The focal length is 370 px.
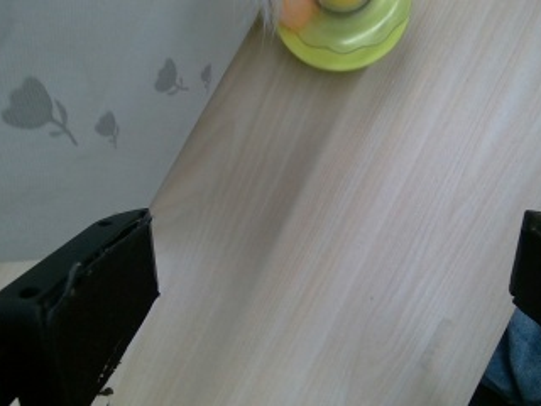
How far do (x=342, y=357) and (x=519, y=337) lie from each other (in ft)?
0.470

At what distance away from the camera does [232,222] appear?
268 millimetres

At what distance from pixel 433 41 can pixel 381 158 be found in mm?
94

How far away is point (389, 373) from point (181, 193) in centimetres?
19.4

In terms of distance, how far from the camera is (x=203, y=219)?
0.889 ft

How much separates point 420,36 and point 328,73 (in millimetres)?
72

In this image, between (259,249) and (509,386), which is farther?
(509,386)

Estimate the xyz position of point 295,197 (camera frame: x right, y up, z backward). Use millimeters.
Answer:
(18, 4, -264)

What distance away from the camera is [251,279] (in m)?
0.264

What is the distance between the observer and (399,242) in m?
0.252

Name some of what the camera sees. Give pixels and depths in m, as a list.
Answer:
- toy [345,29]: 0.215 m

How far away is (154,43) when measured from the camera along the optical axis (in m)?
0.180

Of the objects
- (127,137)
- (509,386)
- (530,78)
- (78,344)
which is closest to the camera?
(78,344)

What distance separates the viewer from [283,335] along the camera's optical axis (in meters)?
0.258

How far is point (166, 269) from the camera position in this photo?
27.2 centimetres

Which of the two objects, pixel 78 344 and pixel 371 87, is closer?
pixel 78 344

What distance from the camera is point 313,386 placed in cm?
25.3

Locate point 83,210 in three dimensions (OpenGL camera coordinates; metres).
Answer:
(-0.099, -0.004, -0.204)
